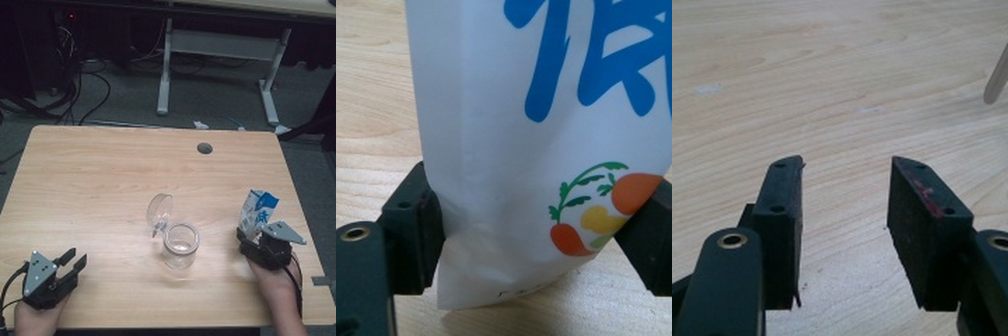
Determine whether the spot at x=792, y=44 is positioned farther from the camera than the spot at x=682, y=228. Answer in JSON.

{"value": true}

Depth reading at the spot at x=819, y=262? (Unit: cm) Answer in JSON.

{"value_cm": 16.0}

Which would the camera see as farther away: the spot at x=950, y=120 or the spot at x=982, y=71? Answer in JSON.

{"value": "spot at x=982, y=71"}

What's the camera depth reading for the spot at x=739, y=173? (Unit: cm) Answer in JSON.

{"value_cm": 19.8}

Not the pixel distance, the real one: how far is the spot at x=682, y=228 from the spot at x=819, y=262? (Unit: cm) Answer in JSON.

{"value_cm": 6.9}

